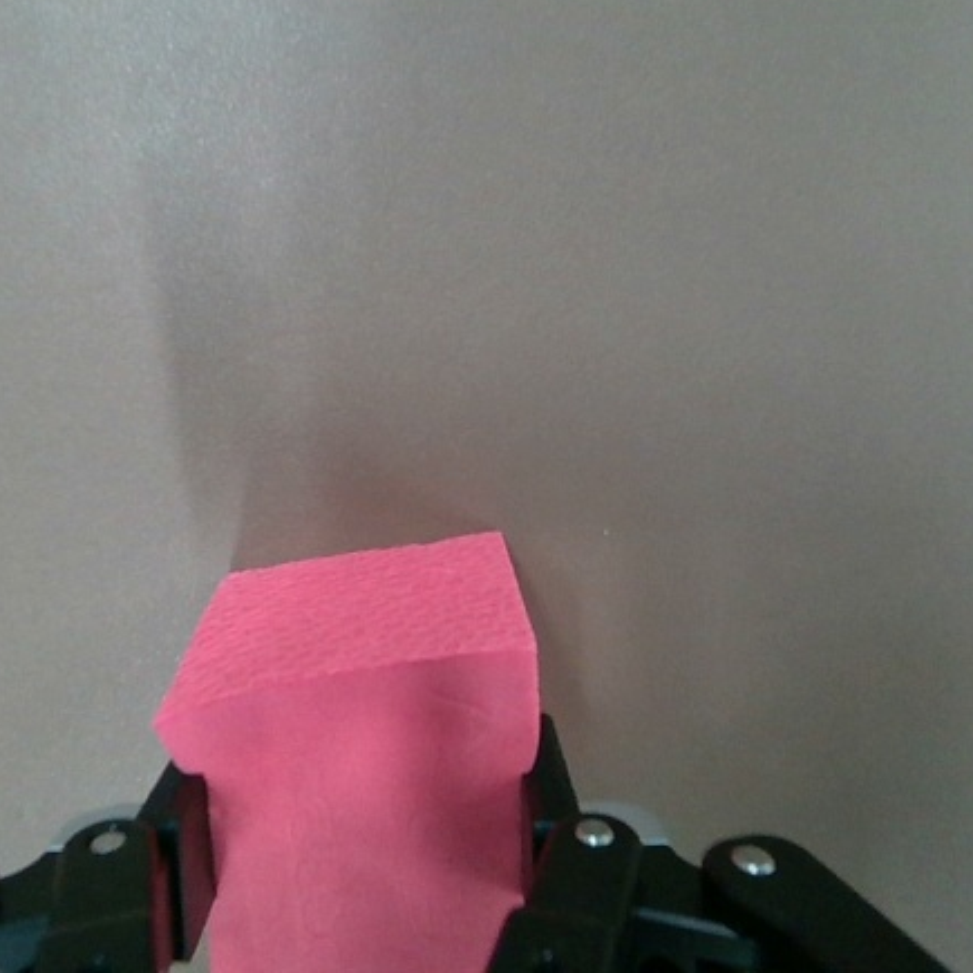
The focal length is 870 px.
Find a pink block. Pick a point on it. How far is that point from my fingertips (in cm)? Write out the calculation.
Where the fingertips would meet: pixel (373, 754), depth ≈ 16.4 cm
Pink block: pixel (352, 703), depth ≈ 12.3 cm
Ahead = object depth - fingertip depth = 12.3 - 16.4 = -4.1 cm
Right of the fingertips ≈ 0.0 cm
Down from the fingertips ≈ -2.2 cm
Straight-line distance = sqrt(ahead^2 + right^2 + down^2) = sqrt((-4.1)^2 + 0.0^2 + (-2.2)^2) = 4.7 cm
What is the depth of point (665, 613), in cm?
19.0
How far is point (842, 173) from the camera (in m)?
0.173
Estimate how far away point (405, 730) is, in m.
0.124
